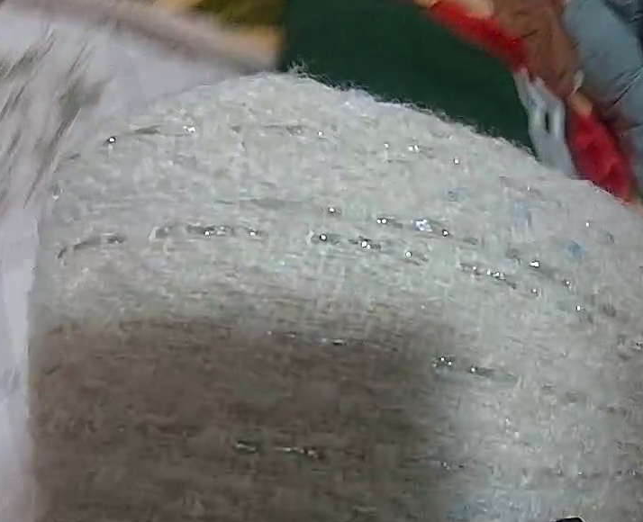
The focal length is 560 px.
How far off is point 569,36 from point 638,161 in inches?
9.96

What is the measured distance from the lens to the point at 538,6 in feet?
2.863

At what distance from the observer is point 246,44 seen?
0.500 metres

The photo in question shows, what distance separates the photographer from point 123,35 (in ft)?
1.472

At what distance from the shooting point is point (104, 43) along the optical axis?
17.03 inches

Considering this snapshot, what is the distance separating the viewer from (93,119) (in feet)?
1.260

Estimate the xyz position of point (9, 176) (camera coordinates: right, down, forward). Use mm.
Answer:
(-204, -63, 329)

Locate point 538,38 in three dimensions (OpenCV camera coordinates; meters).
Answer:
(0.355, -0.387, 0.845)

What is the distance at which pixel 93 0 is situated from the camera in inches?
18.03

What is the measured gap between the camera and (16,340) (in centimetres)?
27.1

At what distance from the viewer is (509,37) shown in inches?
32.76

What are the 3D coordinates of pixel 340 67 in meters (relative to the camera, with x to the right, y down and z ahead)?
(0.014, -0.152, 0.419)

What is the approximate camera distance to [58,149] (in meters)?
0.357
